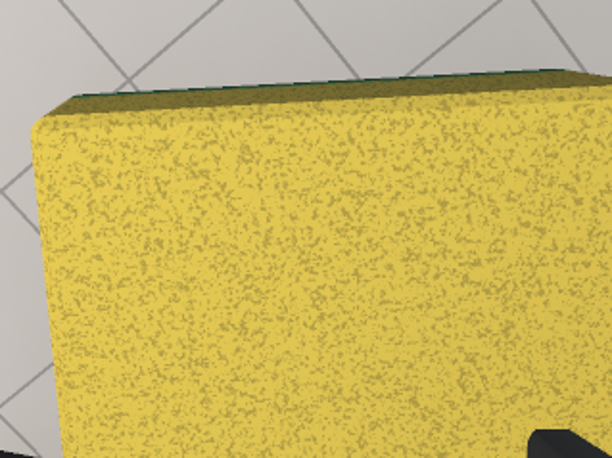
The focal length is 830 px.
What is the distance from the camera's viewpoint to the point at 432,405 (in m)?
0.15

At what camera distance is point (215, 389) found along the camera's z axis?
5.64 inches

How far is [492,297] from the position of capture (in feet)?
0.48

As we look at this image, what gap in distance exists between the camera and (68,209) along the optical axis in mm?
132

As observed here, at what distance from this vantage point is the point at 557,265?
0.14 meters

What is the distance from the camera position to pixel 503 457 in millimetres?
153

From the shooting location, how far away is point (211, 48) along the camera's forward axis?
0.542 feet
